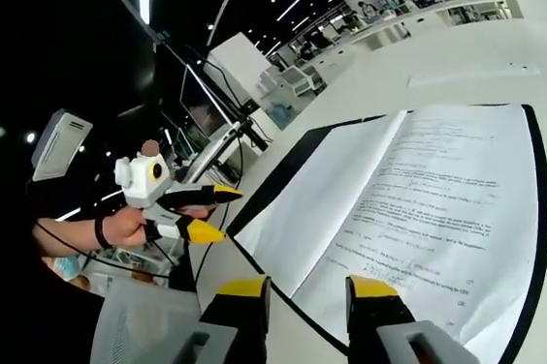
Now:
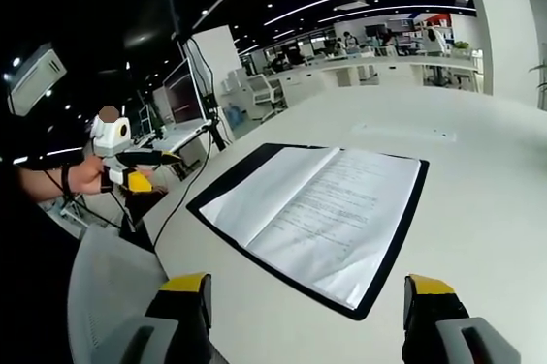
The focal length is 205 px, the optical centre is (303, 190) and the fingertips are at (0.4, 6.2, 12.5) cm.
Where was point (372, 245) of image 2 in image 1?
[511, 284]
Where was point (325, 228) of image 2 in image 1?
[421, 259]
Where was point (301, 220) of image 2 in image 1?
[375, 246]
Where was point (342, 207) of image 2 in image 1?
[444, 210]
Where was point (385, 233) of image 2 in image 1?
[524, 254]
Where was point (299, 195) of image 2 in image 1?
[364, 197]
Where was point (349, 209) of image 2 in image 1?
[456, 212]
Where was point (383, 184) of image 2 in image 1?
[491, 152]
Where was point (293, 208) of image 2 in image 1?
[358, 225]
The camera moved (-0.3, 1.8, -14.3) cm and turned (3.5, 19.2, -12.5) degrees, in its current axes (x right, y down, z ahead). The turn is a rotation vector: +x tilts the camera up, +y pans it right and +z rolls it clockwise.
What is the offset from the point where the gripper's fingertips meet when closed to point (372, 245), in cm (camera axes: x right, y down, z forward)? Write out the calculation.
Same point in image 1: (511, 284)
Lens distortion: too large to triangulate
Estimated depth: about 23.9 cm
Right of the camera: about 8.6 cm
Down from the camera: about 6.9 cm
Offset = (right, down, depth) - fingertips = (8.6, 6.9, 23.9) - (0.4, 6.2, 12.5) = (8.2, 0.7, 11.4) cm
Would the fingertips close on that exact spot? no
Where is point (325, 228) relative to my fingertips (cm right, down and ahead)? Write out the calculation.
Same point in image 1: (421, 259)
Lens distortion: too large to triangulate
Estimated depth: about 28.6 cm
Right of the camera: about 3.1 cm
Down from the camera: about 5.5 cm
Offset = (right, down, depth) - fingertips = (3.1, 5.5, 28.6) - (0.4, 6.2, 12.5) = (2.7, -0.7, 16.1) cm
Would the fingertips close on that exact spot? no
